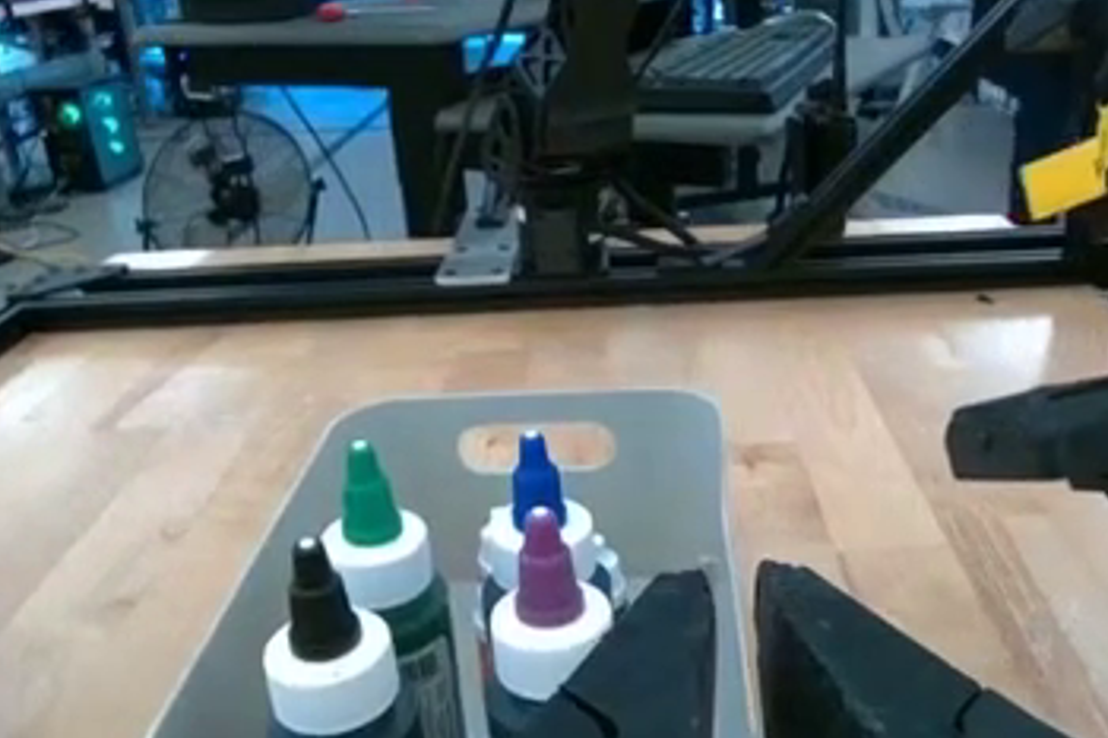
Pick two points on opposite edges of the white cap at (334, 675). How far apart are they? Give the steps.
Physical size: about 2.7 cm
Opposite edges: (270, 687), (397, 664)
Size in the image = sqrt((397 - 270)^2 + (687 - 664)^2) = 129 px
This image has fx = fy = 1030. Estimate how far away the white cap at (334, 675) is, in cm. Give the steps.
Depth = focal length * physical size / size in the image = 1030 * 2.7 / 129 = 21.6 cm
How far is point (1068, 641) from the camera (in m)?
0.367
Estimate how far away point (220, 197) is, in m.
3.303
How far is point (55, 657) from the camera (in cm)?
38.4
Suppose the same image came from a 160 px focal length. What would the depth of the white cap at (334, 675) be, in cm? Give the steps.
Depth = focal length * physical size / size in the image = 160 * 2.7 / 129 = 3.3 cm
